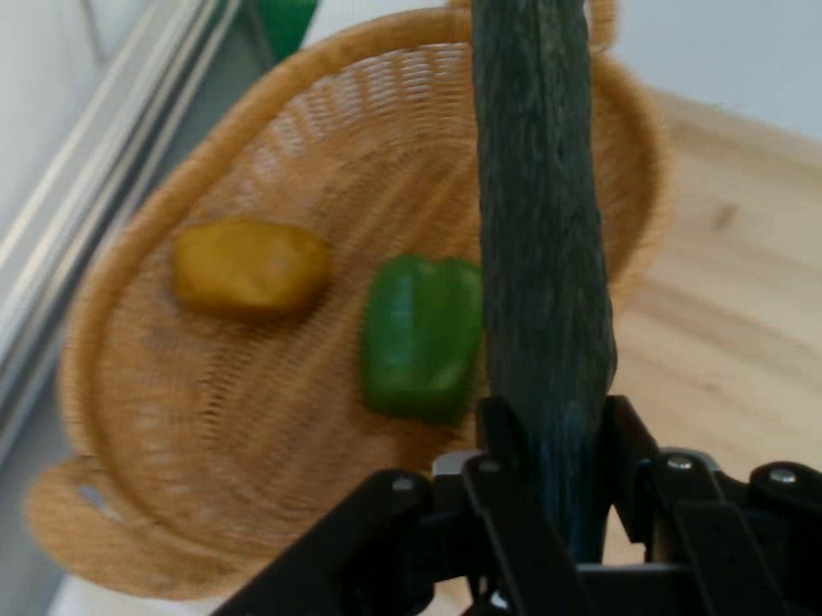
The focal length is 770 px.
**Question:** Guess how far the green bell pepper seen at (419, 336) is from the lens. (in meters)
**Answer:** About 0.382 m from the camera.

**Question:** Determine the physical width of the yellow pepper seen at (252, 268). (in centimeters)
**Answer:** roughly 5.7 cm

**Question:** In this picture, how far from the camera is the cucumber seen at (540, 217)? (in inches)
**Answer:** Depth: 6.9 in.

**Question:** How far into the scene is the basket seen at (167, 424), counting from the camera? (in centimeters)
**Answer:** Roughly 43.6 cm.

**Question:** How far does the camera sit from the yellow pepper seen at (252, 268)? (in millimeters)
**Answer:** It's about 429 mm away.

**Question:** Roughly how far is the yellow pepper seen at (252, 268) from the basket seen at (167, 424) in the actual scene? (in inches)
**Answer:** Roughly 3.9 in in a straight line.

